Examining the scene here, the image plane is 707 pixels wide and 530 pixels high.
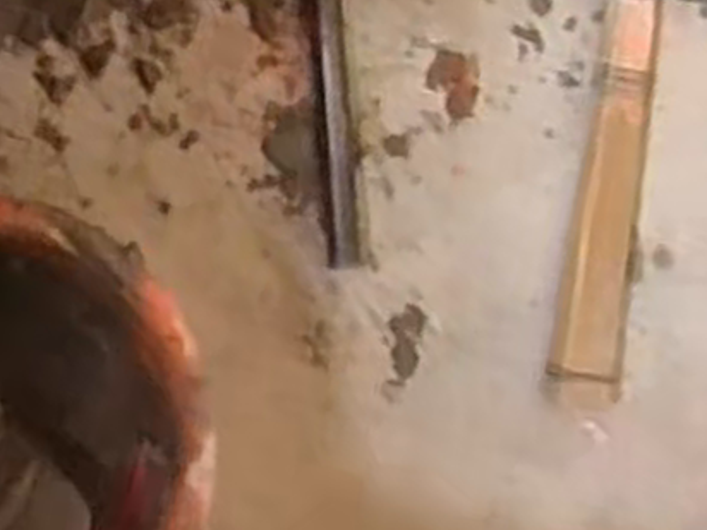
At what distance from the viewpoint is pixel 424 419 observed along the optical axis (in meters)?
0.843

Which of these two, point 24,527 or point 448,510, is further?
point 448,510

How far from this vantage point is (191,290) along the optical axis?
796mm

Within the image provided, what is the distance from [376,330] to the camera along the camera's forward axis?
32.57 inches

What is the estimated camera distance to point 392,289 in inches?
32.56

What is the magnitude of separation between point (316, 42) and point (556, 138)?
0.162 metres

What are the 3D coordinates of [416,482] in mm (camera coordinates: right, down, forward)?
(38, 134, 851)

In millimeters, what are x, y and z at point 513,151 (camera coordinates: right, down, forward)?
(97, -70, 826)

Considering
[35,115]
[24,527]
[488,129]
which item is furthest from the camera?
[488,129]

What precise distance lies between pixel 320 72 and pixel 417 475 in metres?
0.260

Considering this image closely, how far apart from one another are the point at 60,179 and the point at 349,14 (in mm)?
195

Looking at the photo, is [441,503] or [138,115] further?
[441,503]

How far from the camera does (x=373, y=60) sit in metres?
0.795

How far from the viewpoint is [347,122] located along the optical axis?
2.562ft

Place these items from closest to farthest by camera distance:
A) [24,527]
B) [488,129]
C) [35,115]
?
[24,527]
[35,115]
[488,129]

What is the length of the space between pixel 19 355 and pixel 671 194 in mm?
425

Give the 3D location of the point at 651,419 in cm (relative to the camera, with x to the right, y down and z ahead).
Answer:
(18.8, 9.7, 88.3)

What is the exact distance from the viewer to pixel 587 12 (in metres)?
0.817

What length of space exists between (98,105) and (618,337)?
1.131 ft

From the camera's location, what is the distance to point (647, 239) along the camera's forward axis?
2.834 ft

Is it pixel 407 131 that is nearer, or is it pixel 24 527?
pixel 24 527

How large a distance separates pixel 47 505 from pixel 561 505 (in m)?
0.367

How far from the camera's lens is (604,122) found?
2.661ft
